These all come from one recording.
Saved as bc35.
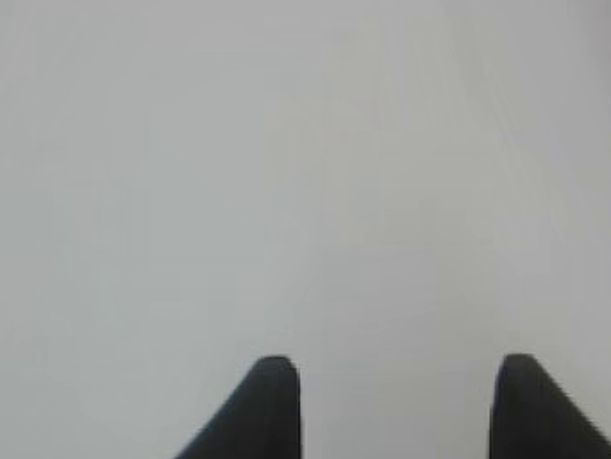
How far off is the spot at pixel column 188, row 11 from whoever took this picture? 21.0 inches
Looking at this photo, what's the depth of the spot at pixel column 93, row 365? 16.3 inches
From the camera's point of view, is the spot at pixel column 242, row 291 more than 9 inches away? Yes
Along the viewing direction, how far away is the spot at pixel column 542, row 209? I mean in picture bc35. 17.0 inches
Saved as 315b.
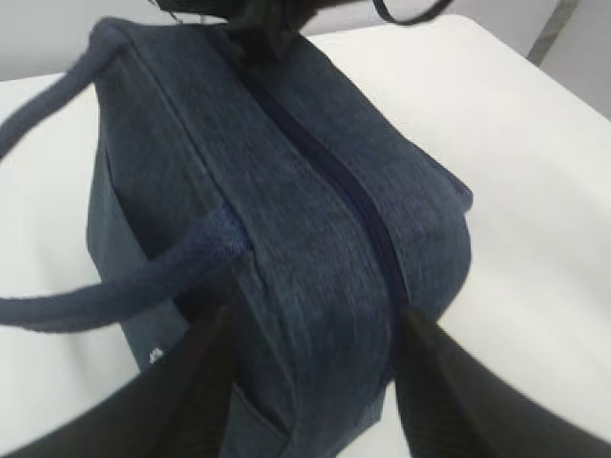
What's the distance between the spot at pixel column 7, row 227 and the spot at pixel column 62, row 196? 1.8 inches
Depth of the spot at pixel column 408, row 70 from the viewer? 24.1 inches
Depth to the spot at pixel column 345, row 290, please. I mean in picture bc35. 16.5 inches
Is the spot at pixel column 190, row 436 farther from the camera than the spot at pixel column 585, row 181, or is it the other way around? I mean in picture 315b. The spot at pixel column 585, row 181
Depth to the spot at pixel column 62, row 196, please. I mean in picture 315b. 15.5 inches
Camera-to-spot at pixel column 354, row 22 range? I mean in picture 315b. 26.5 inches
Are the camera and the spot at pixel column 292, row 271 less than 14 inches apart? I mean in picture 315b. Yes
